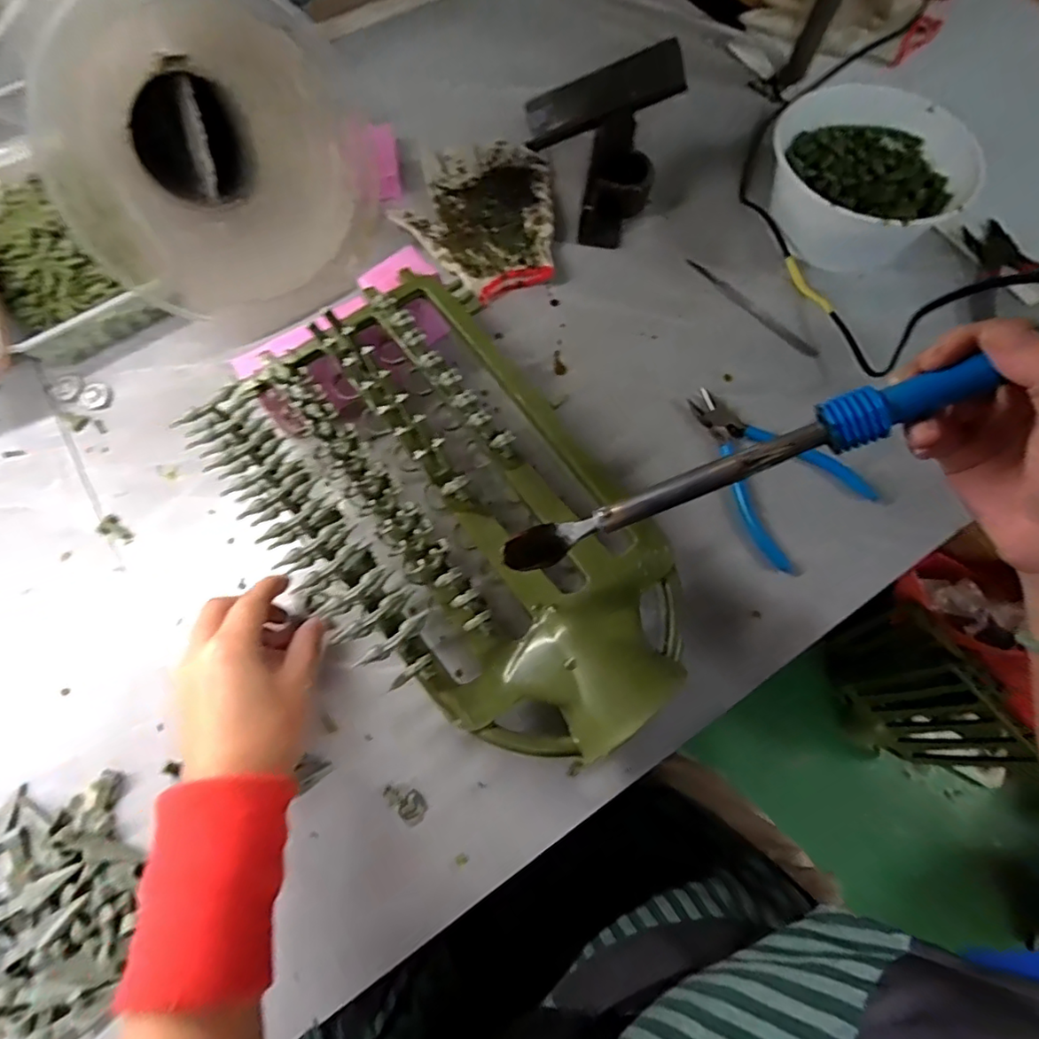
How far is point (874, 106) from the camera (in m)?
0.477
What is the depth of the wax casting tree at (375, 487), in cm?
35.9
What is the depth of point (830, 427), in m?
0.277
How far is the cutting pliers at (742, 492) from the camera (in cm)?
44.0
